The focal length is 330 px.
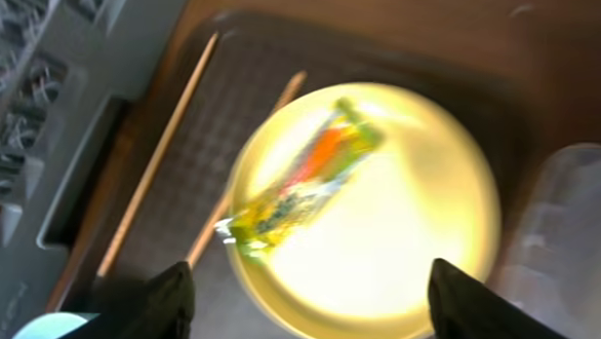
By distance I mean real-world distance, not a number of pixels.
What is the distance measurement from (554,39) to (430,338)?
0.231m

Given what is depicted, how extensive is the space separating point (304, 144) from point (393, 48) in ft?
0.345

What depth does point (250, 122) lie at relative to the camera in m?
0.287

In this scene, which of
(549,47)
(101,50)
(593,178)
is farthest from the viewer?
(101,50)

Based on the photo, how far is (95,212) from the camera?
30.9 cm

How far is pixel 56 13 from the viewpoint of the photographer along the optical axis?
0.240 metres

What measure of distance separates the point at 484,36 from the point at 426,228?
156 mm

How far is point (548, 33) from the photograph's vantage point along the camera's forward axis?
240 millimetres

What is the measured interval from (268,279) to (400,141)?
0.144m

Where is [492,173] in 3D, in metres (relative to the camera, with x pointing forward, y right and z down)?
(0.231, 0.135, 0.003)

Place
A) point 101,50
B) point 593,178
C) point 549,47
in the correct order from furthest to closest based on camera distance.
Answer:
1. point 101,50
2. point 549,47
3. point 593,178

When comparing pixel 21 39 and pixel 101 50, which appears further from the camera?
pixel 101 50

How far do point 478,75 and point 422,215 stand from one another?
113mm

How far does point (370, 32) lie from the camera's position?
275 millimetres

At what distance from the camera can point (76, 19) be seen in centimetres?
25.2

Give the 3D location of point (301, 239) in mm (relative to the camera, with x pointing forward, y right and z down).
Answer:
(255, 1, 54)

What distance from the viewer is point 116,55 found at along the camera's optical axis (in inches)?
11.36

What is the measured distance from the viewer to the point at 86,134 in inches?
11.46

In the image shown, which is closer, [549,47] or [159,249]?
[549,47]

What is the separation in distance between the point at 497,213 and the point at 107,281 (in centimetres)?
32.0

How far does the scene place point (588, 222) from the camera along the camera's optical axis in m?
0.209

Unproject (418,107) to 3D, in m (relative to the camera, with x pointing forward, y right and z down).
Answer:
(0.236, 0.085, -0.044)

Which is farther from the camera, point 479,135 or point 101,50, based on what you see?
point 101,50
